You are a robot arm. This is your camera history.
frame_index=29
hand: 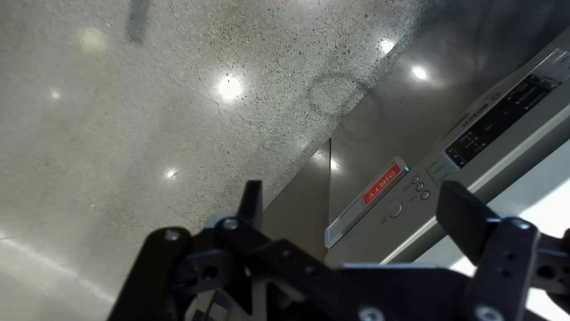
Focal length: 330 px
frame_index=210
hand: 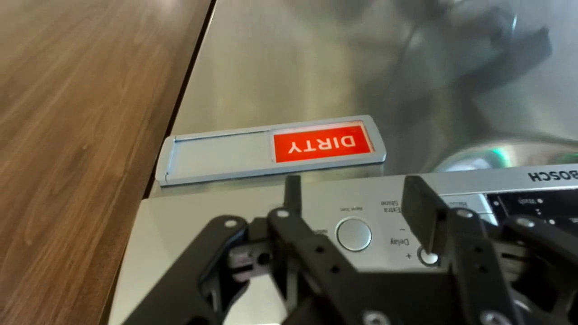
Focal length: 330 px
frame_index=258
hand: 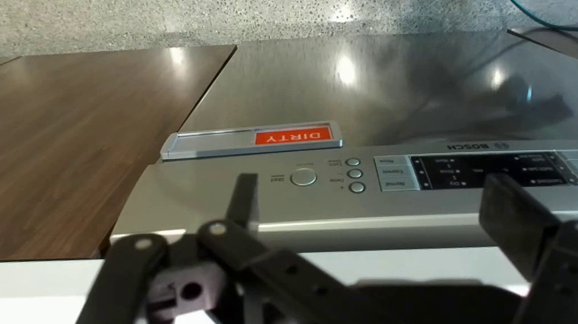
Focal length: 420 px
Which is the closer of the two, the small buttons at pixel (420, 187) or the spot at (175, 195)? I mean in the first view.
That's the small buttons at pixel (420, 187).
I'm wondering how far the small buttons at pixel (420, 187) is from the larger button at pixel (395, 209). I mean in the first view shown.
It comes to 0.04 meters.
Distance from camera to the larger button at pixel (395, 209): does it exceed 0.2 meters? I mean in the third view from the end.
yes
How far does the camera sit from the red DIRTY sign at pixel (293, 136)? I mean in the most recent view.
The red DIRTY sign at pixel (293, 136) sits about 0.42 meters away.
